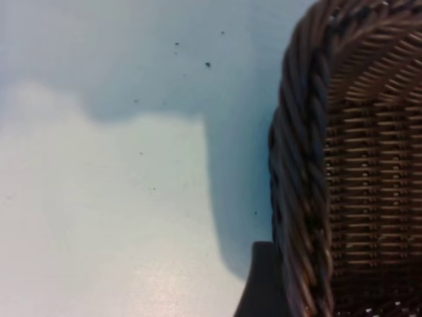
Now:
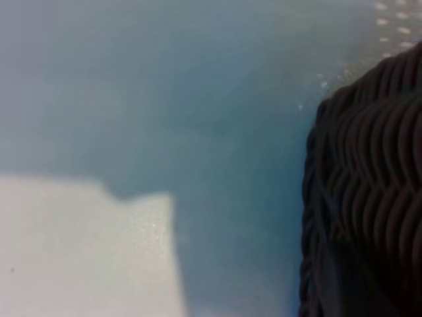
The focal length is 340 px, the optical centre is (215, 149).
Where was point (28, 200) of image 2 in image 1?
[218, 48]
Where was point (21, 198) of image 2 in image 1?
[216, 46]
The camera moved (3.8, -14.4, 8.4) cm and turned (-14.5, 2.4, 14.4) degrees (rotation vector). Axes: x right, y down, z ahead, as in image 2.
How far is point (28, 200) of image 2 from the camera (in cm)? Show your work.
Match in image 1: (218, 48)
Lens distortion: small
Corrected for the turn = (218, 48) rotated by (14.5, -2.4, -14.4) degrees = (163, -50)
Disparity in y = -50 - 200 = -250 px
Pixels from centre = -50 - 149 = -199 px
Depth = (focal length · move down - pixels from centre · move ahead) / disparity = (340 · (-14.4) - (-199) · 8.4) / (-250) = (-4896 - (-1671.6)) / (-250) = -3224.4 / (-250) = 12.9 cm
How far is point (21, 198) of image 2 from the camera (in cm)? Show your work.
Match in image 1: (216, 46)
Lens distortion: small
Corrected for the turn = (216, 46) rotated by (14.5, -2.4, -14.4) degrees = (161, -52)
Disparity in y = -52 - 198 = -250 px
Pixels from centre = -52 - 149 = -201 px
Depth = (focal length · move down - pixels from centre · move ahead) / disparity = (340 · (-14.4) - (-201) · 8.4) / (-250) = (-4896 - (-1688.4)) / (-250) = -3207.6 / (-250) = 12.8 cm
